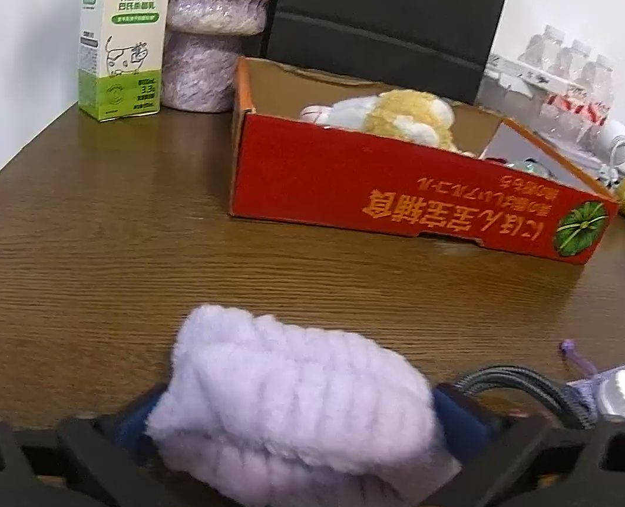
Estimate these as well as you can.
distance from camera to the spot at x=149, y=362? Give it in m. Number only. 0.17
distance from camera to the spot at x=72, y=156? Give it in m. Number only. 0.32
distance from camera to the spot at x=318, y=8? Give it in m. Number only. 0.42
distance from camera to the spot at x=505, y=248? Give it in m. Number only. 0.33
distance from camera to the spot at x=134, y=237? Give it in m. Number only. 0.24
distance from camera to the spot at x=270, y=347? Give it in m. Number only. 0.13
